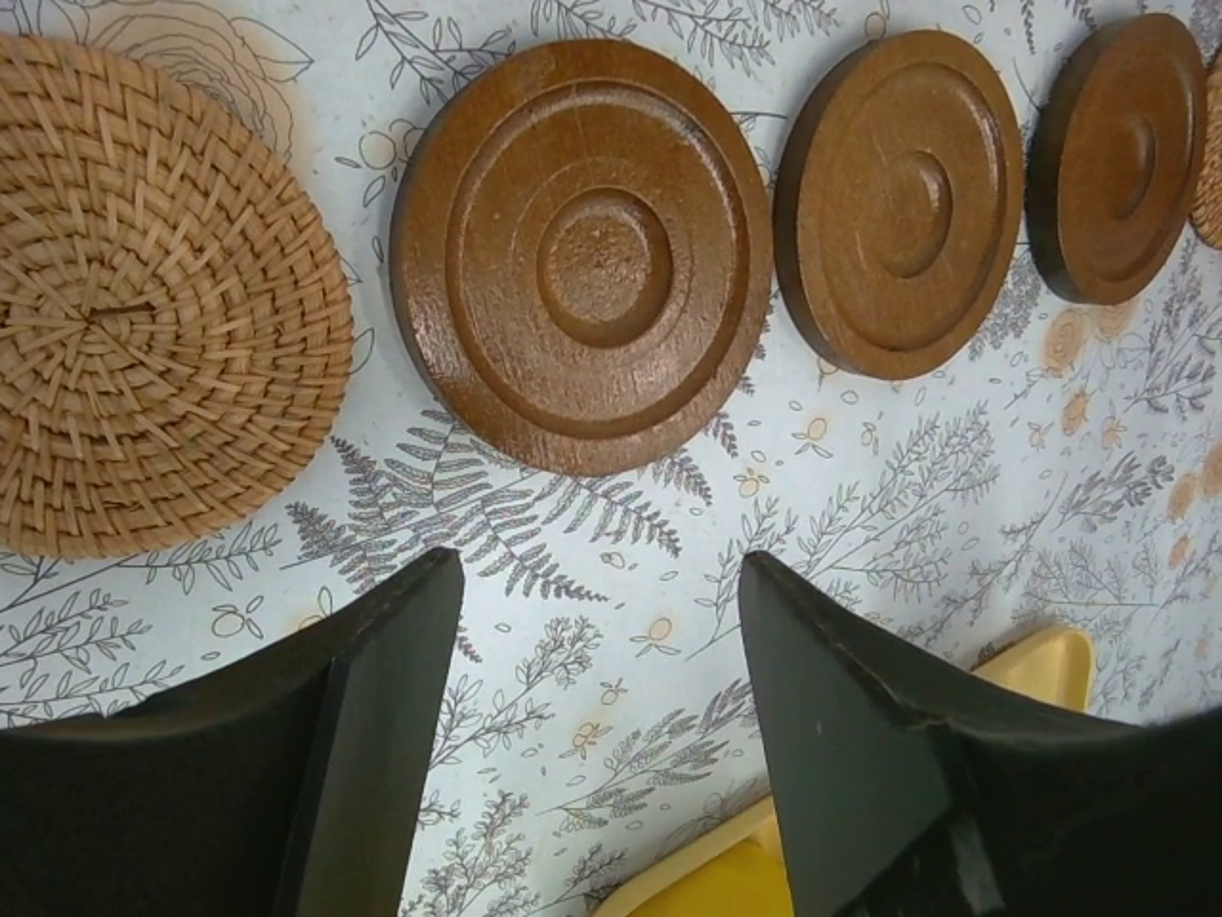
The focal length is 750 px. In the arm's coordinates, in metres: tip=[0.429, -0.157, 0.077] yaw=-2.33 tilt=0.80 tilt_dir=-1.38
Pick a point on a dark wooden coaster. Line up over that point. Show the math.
Dark wooden coaster: pixel (583, 239)
Spot straight below the gripper: (480, 488)
Offset right in the picture ~ 0.027 m
Offset up in the picture ~ 0.066 m
Picture right, in the arm's axes = (cos(yaw), sin(yaw)) = (cos(-2.33), sin(-2.33)) = (-0.688, -0.725)
Picture up, in the arm's axes = (-sin(yaw), cos(yaw)) = (0.725, -0.688)
Move = offset right * picture right + offset up * picture up = 0.027 * (-0.688, -0.725) + 0.066 * (0.725, -0.688) = (0.029, -0.065) m
New position = tip + move = (0.429, -0.157) + (0.029, -0.065) = (0.458, -0.222) m
Length of the move = sqrt(0.029**2 + (-0.065)**2) = 0.071 m
Lined up to begin with (within 0.02 m)? 0.071 >= 0.02, so no
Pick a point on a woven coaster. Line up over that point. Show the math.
Woven coaster: pixel (176, 310)
Spot straight below the gripper: (480, 488)
Offset right in the picture ~ -0.067 m
Offset up in the picture ~ 0.048 m
Picture right, in the arm's axes = (cos(yaw), sin(yaw)) = (cos(-2.33), sin(-2.33)) = (-0.688, -0.725)
Picture up, in the arm's axes = (-sin(yaw), cos(yaw)) = (0.725, -0.688)
Move = offset right * picture right + offset up * picture up = -0.067 * (-0.688, -0.725) + 0.048 * (0.725, -0.688) = (0.081, 0.016) m
New position = tip + move = (0.429, -0.157) + (0.081, 0.016) = (0.510, -0.141) m
Length of the move = sqrt(0.081**2 + 0.016**2) = 0.083 m
Lined up to begin with (within 0.02 m)? 0.083 >= 0.02, so no
